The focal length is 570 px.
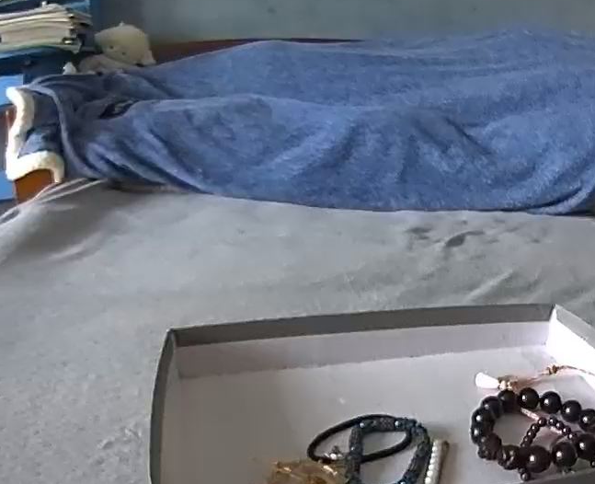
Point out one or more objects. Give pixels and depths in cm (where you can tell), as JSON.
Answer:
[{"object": "blue-black beaded band", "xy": [383, 455]}, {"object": "thin pink cord bracelet", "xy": [525, 389]}, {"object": "pearl strand", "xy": [434, 472]}, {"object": "rumpled blue blanket", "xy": [381, 130], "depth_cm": 103.4}]

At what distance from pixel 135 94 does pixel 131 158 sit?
0.959 feet

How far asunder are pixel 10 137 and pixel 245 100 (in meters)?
0.457

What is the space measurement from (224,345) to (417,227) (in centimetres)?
49.7

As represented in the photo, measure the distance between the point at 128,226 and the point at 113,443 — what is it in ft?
1.756

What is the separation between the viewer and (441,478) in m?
0.263

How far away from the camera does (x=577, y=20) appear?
70.02 inches

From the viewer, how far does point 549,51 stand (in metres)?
1.189

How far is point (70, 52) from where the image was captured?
1269 millimetres

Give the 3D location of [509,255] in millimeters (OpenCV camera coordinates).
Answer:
(259, 8, 664)

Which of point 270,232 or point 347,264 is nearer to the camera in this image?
point 347,264

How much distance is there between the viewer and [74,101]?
105.6cm

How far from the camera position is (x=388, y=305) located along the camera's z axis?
506mm

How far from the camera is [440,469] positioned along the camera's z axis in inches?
10.46

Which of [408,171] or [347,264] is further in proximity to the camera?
[408,171]

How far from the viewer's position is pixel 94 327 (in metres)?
0.457

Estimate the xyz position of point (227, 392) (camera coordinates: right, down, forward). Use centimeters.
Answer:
(-4.5, 9.4, 34.8)

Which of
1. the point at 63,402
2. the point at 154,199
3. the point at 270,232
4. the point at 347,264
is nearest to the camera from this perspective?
the point at 63,402
